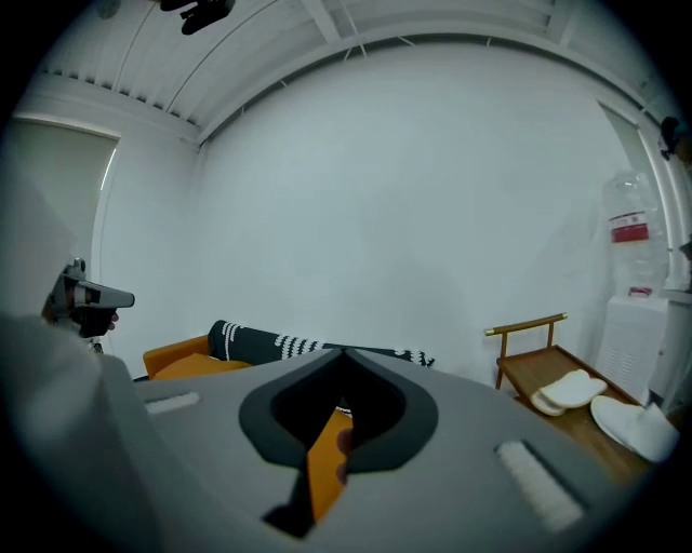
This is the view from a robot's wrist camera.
The point at column 404, row 145 — depth, in inches? Answer: The image puts the point at column 404, row 145 at a depth of 25.4 in.
The point at column 478, row 352 — depth, in inches? Answer: The image puts the point at column 478, row 352 at a depth of 21.4 in.
The point at column 371, row 271 — depth, in inches? Answer: The image puts the point at column 371, row 271 at a depth of 28.1 in.
The point at column 382, row 296 — depth, in inches? Answer: The image puts the point at column 382, row 296 at a depth of 27.4 in.
The point at column 386, row 204 — depth, in inches? Answer: The image puts the point at column 386, row 204 at a depth of 27.0 in.
The point at column 460, row 162 — depth, in inches? Answer: The image puts the point at column 460, row 162 at a depth of 22.1 in.
